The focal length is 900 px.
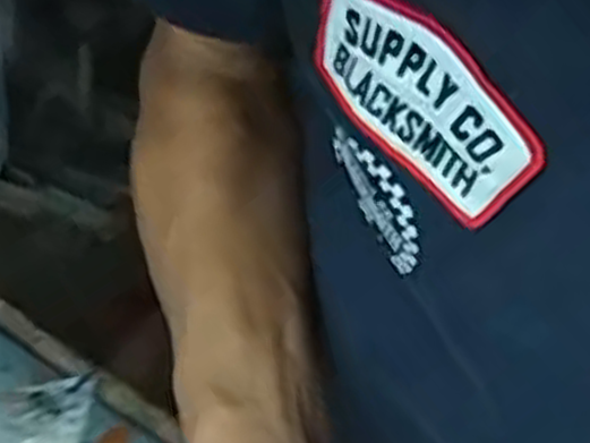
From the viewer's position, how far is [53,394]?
52.4 cm

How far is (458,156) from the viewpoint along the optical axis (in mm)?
264

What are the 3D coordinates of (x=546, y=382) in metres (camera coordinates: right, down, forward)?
(0.077, 0.050, 0.285)

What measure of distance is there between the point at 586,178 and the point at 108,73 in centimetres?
173.4

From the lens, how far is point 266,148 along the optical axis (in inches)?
15.28

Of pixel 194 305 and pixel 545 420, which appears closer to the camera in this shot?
pixel 545 420

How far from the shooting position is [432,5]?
0.811 ft

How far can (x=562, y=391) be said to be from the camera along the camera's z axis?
0.281m

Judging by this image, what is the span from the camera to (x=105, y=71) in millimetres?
1876

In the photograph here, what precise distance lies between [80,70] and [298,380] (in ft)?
5.302

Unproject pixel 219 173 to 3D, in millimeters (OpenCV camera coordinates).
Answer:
(-33, -20, 382)

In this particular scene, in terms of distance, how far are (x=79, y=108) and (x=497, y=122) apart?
1.672m

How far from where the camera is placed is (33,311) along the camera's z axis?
1.770 m

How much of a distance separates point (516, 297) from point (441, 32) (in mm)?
83

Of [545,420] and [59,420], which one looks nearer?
[545,420]

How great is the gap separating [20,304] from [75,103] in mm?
422

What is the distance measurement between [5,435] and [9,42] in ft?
4.456

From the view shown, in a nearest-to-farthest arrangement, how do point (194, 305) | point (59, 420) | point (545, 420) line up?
point (545, 420)
point (194, 305)
point (59, 420)

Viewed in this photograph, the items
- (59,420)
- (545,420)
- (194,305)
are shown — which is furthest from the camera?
(59,420)

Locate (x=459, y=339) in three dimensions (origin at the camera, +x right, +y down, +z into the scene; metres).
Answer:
(0.054, 0.040, 0.305)

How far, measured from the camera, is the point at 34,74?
1.767 m

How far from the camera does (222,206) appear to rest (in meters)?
0.370
